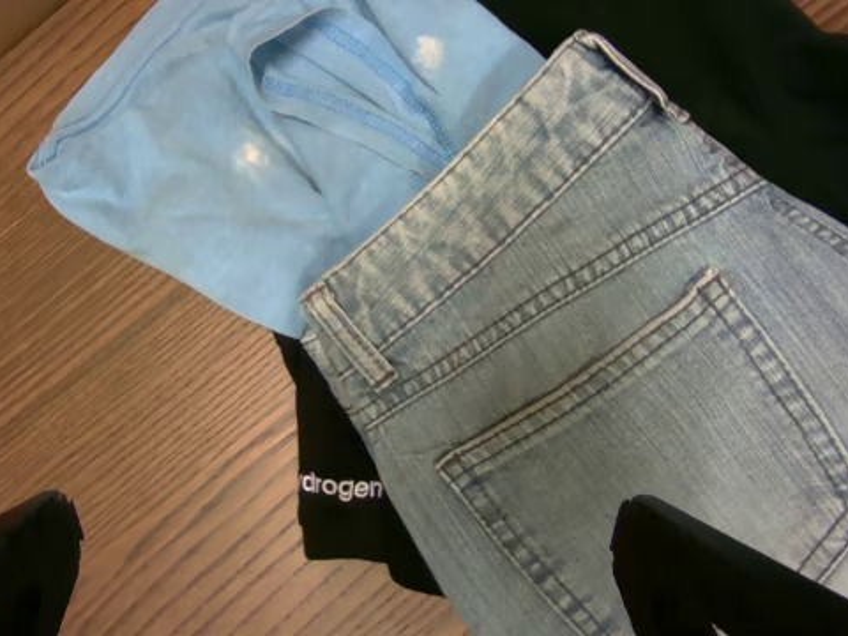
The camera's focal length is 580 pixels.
how much left or right till im lined up with the welt pocket Right: 0.131 m
Need depth of the black garment located at x=352, y=523 from the camera. About 0.260 m
how far left-right is the black garment located at x=352, y=523 relative to the hand Right: 0.003 m
How far forward along the gripper's pointing direction does the welt pocket sit relative to the gripper's fingertips? About 0.112 m
